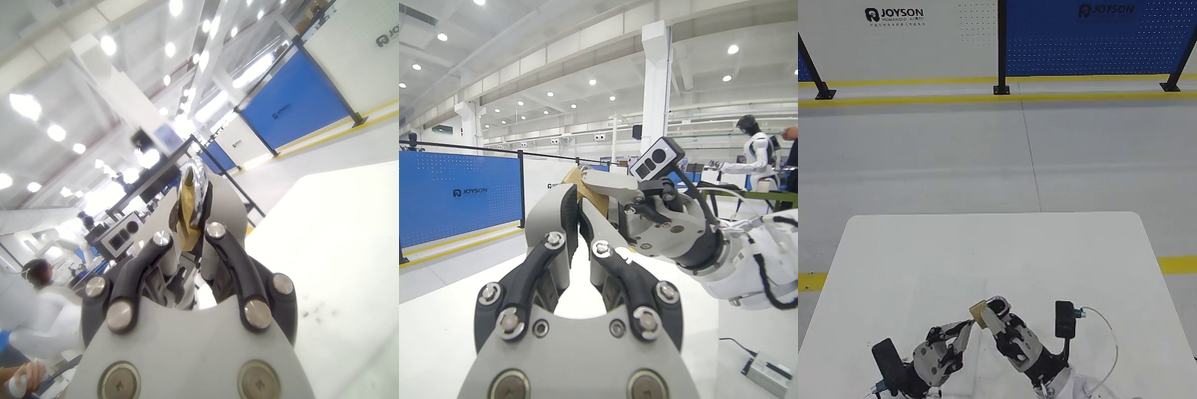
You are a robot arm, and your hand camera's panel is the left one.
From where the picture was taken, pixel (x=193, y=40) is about 4.80 m away.
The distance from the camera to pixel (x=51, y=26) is 2.55 m.
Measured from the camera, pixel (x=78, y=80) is 3.56 m away.
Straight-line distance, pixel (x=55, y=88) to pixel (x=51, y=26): 1.12 m.
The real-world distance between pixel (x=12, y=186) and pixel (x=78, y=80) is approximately 3.40 m.
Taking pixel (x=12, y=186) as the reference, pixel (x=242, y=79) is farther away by 1.91 m.
